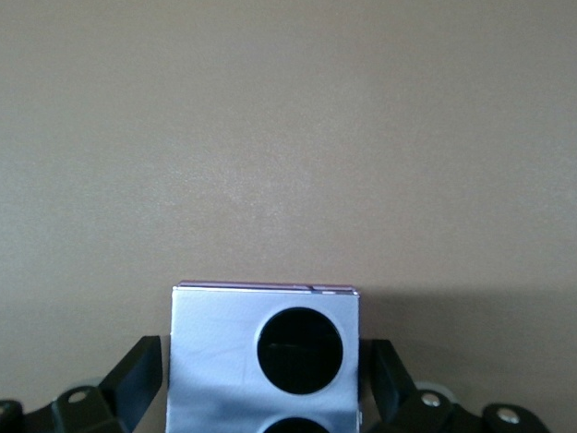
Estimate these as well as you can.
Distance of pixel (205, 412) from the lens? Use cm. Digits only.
13.0
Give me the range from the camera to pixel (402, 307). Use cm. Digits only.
14.9
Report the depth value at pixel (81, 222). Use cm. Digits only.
16.8
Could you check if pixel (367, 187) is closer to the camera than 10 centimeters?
No.
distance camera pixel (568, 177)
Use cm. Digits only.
14.8
